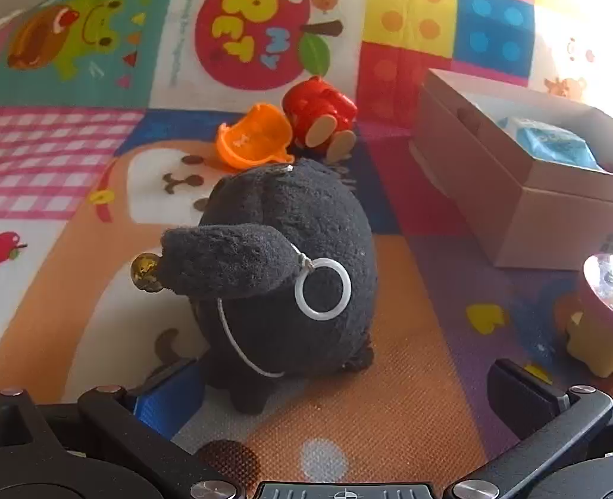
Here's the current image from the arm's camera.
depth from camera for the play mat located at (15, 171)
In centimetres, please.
27.8 centimetres.
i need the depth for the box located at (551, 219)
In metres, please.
0.216 metres.
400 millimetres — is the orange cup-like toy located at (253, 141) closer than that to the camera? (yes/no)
Yes.
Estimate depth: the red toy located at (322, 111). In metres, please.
0.302 metres.
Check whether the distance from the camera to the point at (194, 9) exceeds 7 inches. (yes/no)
Yes.
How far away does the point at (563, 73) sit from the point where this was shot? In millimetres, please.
428 millimetres.
